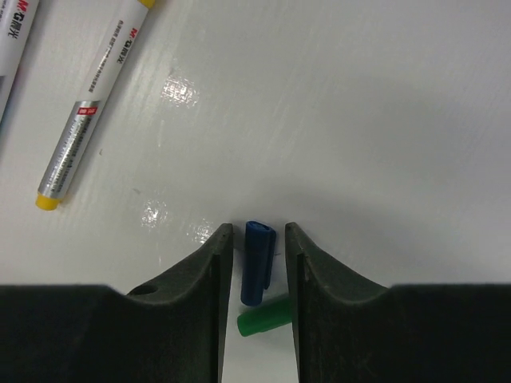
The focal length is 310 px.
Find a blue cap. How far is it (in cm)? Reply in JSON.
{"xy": [259, 235], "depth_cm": 14.4}
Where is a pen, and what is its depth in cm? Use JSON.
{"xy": [128, 19], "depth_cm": 12.2}
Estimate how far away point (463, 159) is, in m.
0.14
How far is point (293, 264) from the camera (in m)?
0.11
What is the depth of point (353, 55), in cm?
13.0
